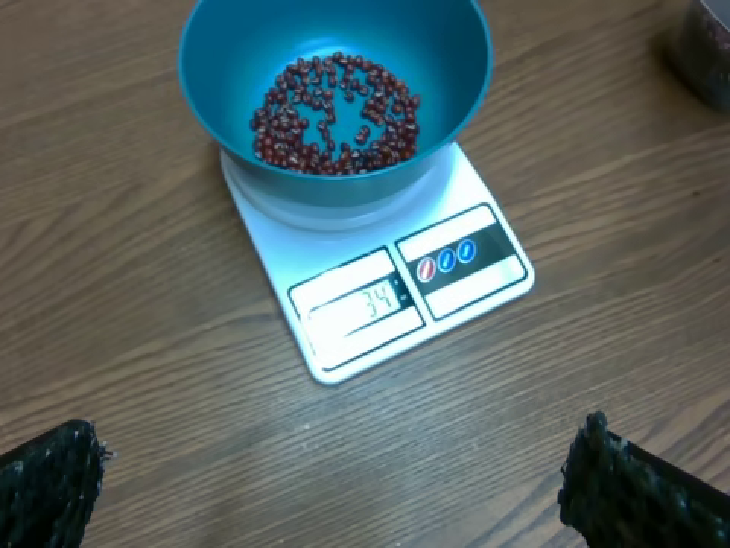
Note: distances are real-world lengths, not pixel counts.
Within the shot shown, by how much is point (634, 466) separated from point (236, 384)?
9.81 inches

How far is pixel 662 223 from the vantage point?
1.133 feet

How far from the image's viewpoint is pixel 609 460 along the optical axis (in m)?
0.088

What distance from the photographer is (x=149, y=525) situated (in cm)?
26.5

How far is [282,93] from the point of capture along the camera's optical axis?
0.322m

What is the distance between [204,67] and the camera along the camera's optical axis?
10.72 inches

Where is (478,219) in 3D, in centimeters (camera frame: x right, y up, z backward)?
(7.2, 3.4, -31.8)

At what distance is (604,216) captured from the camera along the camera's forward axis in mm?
346

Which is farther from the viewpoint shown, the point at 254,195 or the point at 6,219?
the point at 6,219

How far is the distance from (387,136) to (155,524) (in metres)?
0.264

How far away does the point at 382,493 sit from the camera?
10.88 inches

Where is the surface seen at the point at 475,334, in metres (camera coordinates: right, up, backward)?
(0.068, -0.037, -0.312)

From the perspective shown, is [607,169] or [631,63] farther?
[631,63]

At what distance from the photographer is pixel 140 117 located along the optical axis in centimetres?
36.6

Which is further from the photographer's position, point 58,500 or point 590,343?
point 590,343

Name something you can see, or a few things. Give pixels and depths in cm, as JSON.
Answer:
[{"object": "blue bowl", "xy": [453, 69], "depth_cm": 29.9}, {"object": "white scale", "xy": [341, 343], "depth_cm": 29.0}, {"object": "beans", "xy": [333, 113], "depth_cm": 31.9}]

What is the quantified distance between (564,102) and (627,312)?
0.167 meters

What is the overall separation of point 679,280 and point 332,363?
0.233 metres
